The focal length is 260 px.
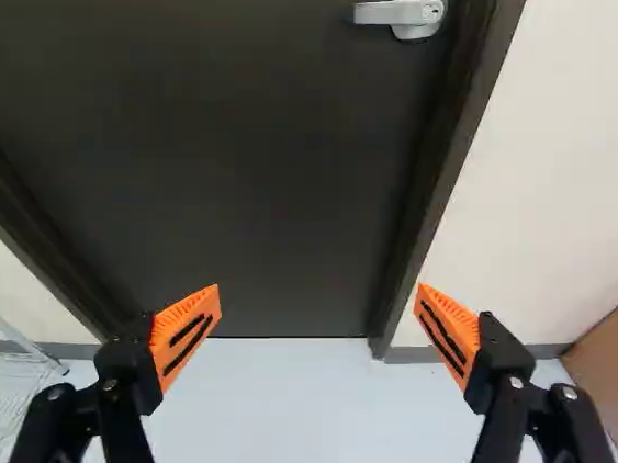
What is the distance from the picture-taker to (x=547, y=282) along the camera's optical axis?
28.68 inches

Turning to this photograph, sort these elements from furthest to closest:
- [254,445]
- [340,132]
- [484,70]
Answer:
[254,445] > [340,132] > [484,70]

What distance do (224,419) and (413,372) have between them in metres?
0.678

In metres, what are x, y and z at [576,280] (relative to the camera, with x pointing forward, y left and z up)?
(0.716, -0.764, -0.139)

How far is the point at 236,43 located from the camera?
0.442m

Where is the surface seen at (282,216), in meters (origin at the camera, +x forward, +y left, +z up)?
(0.682, 0.069, 0.038)

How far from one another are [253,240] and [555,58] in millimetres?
733

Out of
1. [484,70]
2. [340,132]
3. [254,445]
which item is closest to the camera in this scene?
[484,70]

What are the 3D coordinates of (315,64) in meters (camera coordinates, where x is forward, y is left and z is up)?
(0.456, -0.011, 0.292)

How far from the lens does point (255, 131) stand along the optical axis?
53.9cm

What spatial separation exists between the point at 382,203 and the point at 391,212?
0.127 ft

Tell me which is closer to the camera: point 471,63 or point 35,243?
point 471,63

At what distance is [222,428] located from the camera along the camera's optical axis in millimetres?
833

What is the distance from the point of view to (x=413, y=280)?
69.3cm

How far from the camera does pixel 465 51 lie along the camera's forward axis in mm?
388

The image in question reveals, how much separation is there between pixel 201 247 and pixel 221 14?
1.828 feet

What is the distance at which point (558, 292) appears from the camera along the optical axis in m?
0.751

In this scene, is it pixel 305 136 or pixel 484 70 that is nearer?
pixel 484 70

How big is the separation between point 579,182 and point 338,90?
0.554 m

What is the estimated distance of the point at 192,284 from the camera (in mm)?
878

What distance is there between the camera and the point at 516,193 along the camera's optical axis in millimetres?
569

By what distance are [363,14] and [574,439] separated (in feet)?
1.638
